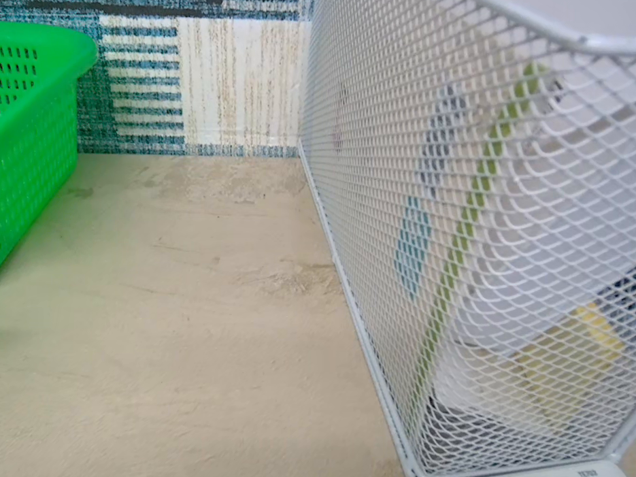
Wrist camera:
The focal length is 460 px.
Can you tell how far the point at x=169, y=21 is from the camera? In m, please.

Approx. 0.420m.

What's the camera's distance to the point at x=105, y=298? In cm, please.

Approx. 27.7cm.

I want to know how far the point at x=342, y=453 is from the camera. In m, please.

Approx. 0.216m.

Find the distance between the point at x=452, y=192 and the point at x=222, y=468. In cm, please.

Approx. 14.9cm.

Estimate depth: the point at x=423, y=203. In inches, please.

Approx. 7.3in.

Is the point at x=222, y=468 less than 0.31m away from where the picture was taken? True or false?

True.

